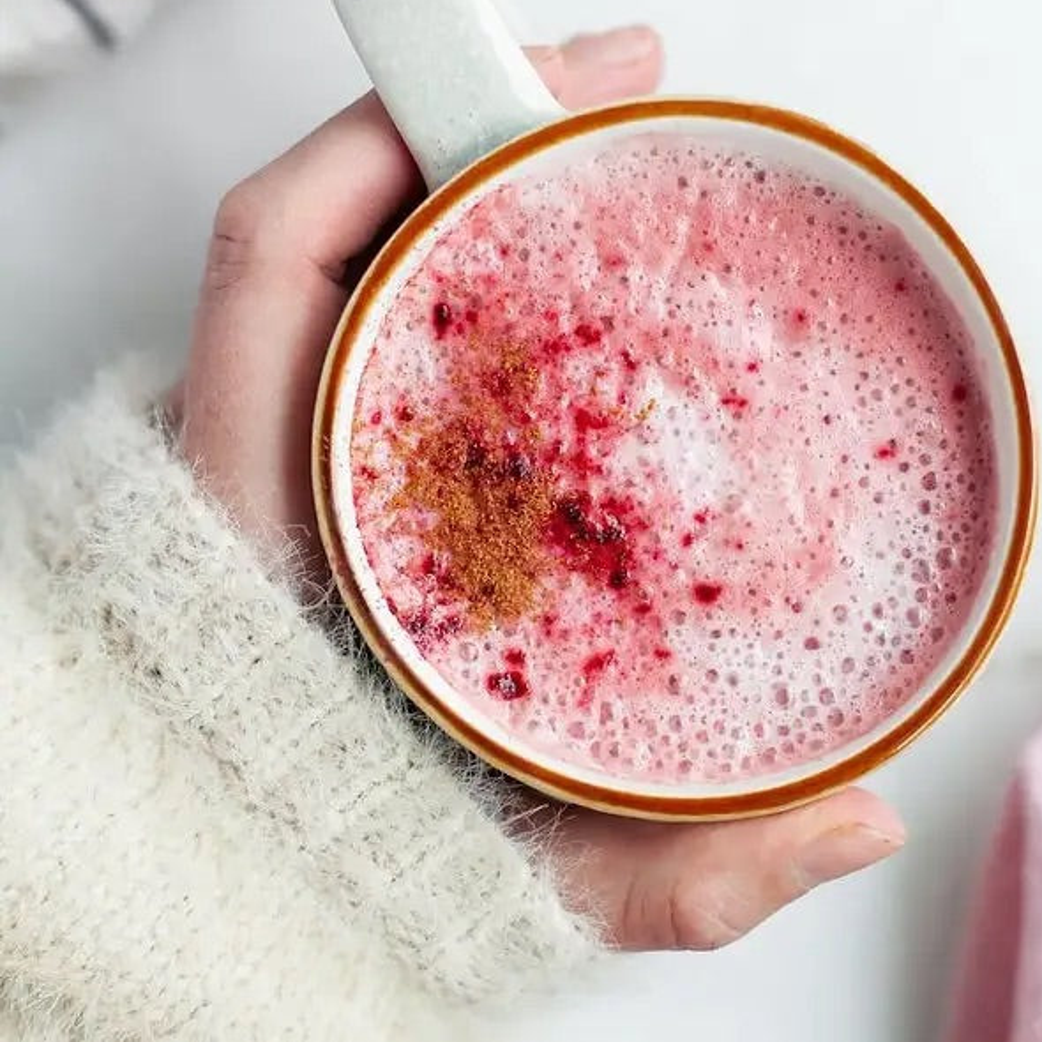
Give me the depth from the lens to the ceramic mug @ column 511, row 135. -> Somewhere near 32.9 centimeters.
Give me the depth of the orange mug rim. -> Somewhere near 32.5 centimeters.
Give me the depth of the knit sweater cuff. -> Somewhere near 34.1 centimeters.
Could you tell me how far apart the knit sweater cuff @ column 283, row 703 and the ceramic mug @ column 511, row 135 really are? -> It comes to 8.1 centimeters.
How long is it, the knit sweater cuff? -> around 9.7 centimeters
